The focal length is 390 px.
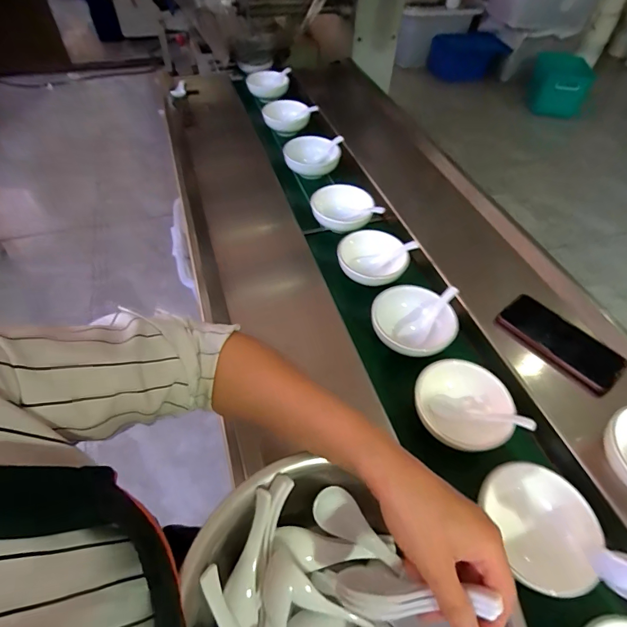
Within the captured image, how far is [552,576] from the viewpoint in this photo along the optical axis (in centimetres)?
37.8

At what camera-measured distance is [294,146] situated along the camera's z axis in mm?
894

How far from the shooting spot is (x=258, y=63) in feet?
3.995

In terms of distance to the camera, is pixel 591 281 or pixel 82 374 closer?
pixel 82 374

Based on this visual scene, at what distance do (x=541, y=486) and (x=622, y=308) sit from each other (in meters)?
1.790

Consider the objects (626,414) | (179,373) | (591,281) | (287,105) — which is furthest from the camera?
(591,281)

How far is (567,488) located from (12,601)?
48.4cm

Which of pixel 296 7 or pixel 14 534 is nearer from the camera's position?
pixel 14 534

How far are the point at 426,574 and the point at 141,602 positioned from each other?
17.0 centimetres

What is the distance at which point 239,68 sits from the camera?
1.206 m

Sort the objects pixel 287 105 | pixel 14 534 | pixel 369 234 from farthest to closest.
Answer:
pixel 287 105 > pixel 369 234 > pixel 14 534

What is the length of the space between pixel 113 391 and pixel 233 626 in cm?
19.8

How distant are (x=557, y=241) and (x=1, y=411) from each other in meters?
2.386

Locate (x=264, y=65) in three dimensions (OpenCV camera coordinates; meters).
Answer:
(-0.149, -0.755, 1.191)

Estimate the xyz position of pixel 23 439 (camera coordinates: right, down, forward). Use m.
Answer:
(-0.154, 0.067, 0.208)

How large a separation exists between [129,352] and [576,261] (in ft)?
7.348

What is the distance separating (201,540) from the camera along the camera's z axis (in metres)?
0.292

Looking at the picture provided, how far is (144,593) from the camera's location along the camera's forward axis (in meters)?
0.216

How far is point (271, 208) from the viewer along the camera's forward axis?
1.457 meters

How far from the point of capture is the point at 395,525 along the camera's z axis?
0.859 feet

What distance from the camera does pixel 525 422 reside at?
1.497 ft

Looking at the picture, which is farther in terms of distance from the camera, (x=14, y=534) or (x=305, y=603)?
(x=305, y=603)

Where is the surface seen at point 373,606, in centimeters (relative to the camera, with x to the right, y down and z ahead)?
(4.4, 21.3, 28.4)
